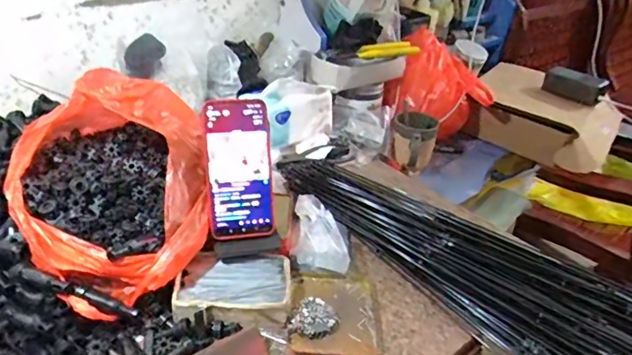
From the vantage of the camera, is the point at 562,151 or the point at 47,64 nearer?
the point at 47,64

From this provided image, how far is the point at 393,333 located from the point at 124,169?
1.240 ft

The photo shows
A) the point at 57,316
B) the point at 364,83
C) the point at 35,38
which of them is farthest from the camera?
the point at 364,83

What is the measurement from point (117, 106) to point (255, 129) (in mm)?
167

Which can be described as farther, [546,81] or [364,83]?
[546,81]

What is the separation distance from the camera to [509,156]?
3.691ft

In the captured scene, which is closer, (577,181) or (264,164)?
(264,164)

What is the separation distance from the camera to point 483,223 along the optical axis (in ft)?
2.480

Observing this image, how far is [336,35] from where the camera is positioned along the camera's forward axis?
3.432ft

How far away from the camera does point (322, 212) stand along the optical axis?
2.110 feet

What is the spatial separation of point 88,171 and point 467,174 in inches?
31.94

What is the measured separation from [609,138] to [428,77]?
0.483 meters

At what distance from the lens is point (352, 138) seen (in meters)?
0.920

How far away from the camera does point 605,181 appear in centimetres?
125.9

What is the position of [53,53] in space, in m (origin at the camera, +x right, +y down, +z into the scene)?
(-0.412, -0.194, 0.760)

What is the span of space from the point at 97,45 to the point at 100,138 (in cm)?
23.0

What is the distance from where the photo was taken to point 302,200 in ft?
2.184

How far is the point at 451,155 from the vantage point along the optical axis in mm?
1076

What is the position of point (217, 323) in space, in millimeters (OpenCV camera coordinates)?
(-108, 160, 535)

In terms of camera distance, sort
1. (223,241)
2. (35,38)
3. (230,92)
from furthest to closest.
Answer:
1. (230,92)
2. (35,38)
3. (223,241)

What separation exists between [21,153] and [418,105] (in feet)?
2.377

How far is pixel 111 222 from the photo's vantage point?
0.556m

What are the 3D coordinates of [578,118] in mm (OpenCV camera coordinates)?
(596, -135, 1134)
